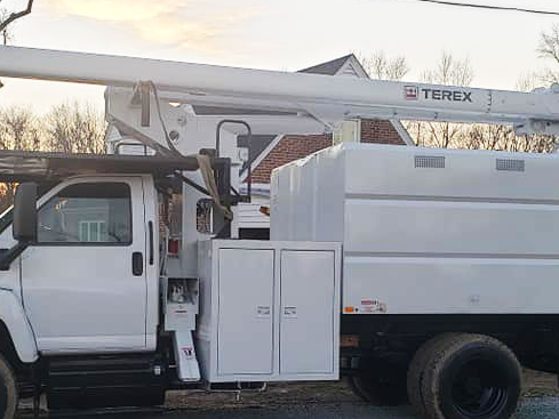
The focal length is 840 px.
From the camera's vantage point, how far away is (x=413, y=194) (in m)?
8.02

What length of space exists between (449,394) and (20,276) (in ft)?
13.9

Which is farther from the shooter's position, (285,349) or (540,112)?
(540,112)

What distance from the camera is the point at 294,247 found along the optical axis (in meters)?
7.84

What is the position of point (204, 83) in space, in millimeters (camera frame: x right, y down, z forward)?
(-747, -1234, 8397)

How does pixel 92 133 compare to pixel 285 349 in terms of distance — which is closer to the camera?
pixel 285 349

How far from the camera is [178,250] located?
27.3 feet

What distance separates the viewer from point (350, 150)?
7.86m

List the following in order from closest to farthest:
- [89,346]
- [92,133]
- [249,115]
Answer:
[89,346] → [249,115] → [92,133]

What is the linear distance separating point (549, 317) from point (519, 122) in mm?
2231

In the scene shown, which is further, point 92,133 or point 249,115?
point 92,133

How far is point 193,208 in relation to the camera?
8332mm

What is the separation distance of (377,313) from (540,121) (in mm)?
3091

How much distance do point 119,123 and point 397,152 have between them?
2.72 metres

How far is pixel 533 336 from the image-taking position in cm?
881

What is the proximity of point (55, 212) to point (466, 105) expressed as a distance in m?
4.44

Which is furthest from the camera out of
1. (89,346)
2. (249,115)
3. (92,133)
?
(92,133)

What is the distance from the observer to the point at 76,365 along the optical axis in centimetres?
743

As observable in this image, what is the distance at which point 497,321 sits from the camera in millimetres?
8516

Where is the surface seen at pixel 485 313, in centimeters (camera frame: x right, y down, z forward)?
(202, 102, 826)

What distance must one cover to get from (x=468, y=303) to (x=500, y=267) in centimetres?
47

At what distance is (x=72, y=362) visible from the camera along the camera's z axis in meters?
7.44

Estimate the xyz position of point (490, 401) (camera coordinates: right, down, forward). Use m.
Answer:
(2.13, 1.93, 8.40)
